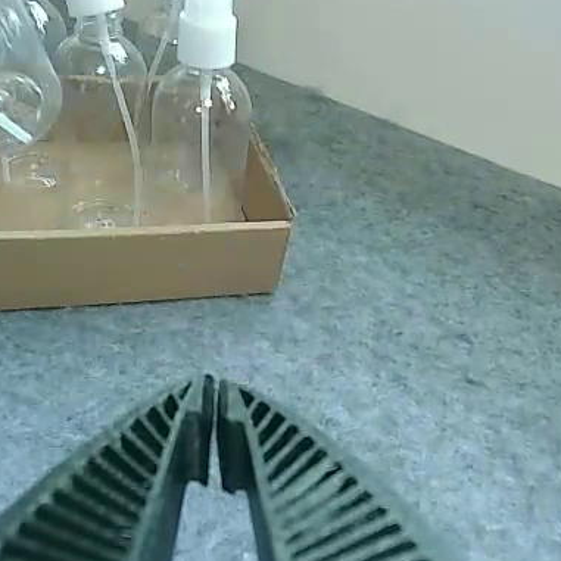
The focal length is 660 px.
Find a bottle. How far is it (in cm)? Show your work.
Location: (200, 115)
Endpoints: (161, 81), (246, 90)
Size in the image = sqrt((246 - 161)**2 + (90 - 81)**2) = 85 px
True size ~ 3.5 cm
Distance = focal length * true size / size in the image = 660 * 3.5 / 85 = 27.2 cm
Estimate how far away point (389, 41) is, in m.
0.461
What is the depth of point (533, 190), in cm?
43.0
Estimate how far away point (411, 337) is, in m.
0.307
